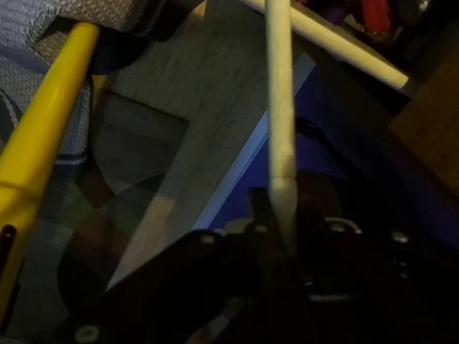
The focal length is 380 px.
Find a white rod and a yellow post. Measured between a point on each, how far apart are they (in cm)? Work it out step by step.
White rod: at (279, 27), depth ~ 16.3 cm
Yellow post: at (7, 202), depth ~ 39.3 cm
Difference across the image ~ 25.8 cm
Depth difference = 39.3 - 16.3 = 23.0 cm
Straight-line distance = sqrt(difference across the image**2 + depth difference**2) = sqrt(25.8**2 + 23.0**2) = 34.6 cm
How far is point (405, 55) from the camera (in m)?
0.391
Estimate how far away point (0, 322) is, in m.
0.316
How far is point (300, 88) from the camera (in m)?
1.134
